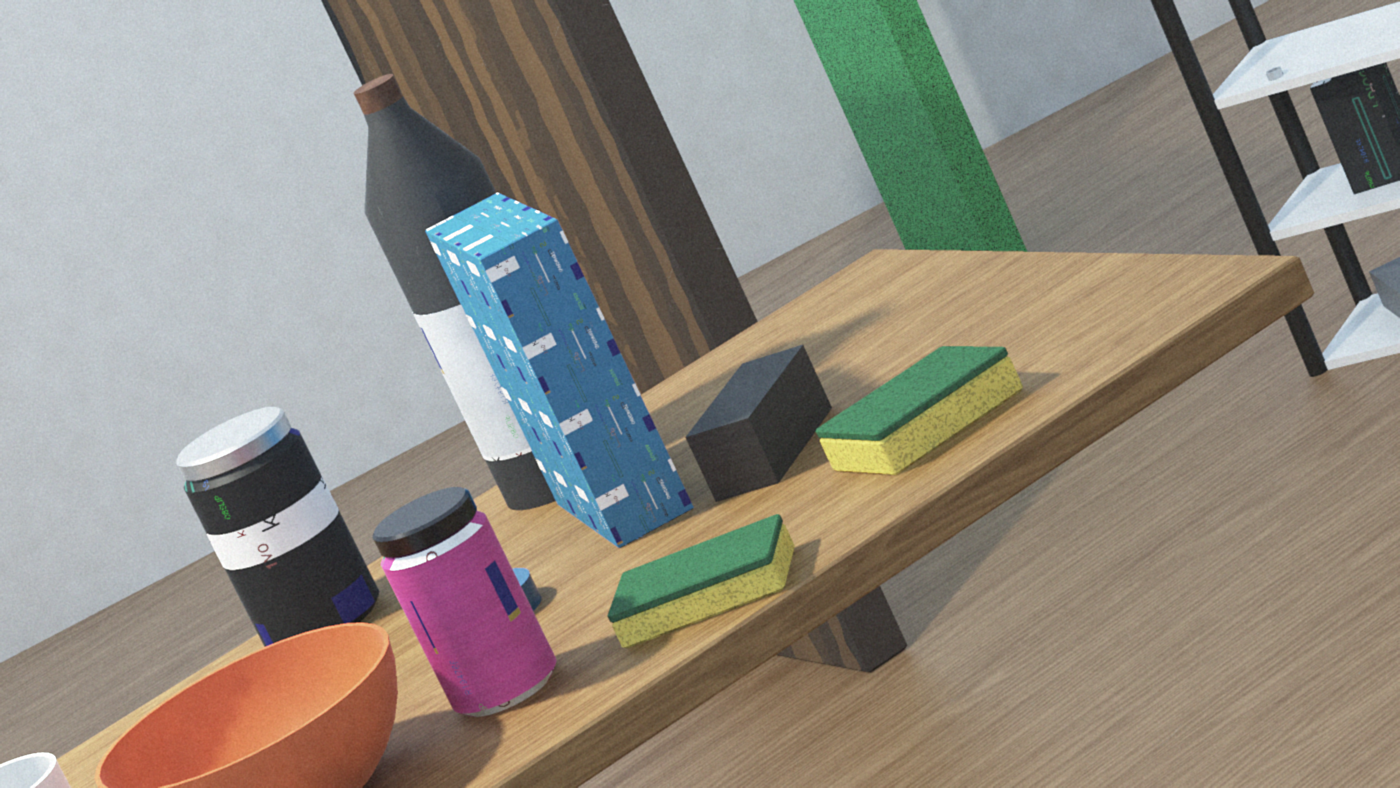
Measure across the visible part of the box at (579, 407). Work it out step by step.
Physical size ~ 25.5 cm
Endpoints: (480, 202), (641, 535)
Size in the image = sqrt((641 - 480)**2 + (535 - 202)**2) = 370 px
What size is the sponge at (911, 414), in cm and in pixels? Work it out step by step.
Physical size ~ 13.3 cm
Endpoints: (832, 467), (1006, 352)
Size in the image = sqrt((1006 - 832)**2 + (467 - 352)**2) = 209 px
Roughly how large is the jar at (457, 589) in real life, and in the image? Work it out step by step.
Physical size ~ 13.8 cm
Endpoints: (413, 500), (515, 704)
Size in the image = sqrt((515 - 413)**2 + (704 - 500)**2) = 228 px
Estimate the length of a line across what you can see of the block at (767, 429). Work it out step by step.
Physical size ~ 6.7 cm
Endpoints: (720, 393), (798, 453)
Size in the image = sqrt((798 - 720)**2 + (453 - 393)**2) = 98 px
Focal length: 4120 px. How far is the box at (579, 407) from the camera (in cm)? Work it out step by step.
Depth = focal length * physical size / size in the image = 4120 * 25.5 / 370 = 283.9 cm
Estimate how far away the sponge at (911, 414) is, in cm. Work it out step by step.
Depth = focal length * physical size / size in the image = 4120 * 13.3 / 209 = 262.2 cm
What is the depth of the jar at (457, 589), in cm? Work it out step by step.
Depth = focal length * physical size / size in the image = 4120 * 13.8 / 228 = 249.4 cm
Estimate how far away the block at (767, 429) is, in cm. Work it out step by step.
Depth = focal length * physical size / size in the image = 4120 * 6.7 / 98 = 281.7 cm
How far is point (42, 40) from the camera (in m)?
5.463
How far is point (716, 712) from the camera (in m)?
4.219
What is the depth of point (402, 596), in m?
2.483
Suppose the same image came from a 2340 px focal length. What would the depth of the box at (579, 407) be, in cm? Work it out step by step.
Depth = focal length * physical size / size in the image = 2340 * 25.5 / 370 = 161.3 cm
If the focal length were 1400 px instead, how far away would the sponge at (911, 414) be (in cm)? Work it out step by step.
Depth = focal length * physical size / size in the image = 1400 * 13.3 / 209 = 89.1 cm
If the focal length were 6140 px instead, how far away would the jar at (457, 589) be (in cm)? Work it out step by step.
Depth = focal length * physical size / size in the image = 6140 * 13.8 / 228 = 371.6 cm
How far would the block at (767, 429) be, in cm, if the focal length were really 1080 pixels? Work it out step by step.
Depth = focal length * physical size / size in the image = 1080 * 6.7 / 98 = 73.8 cm
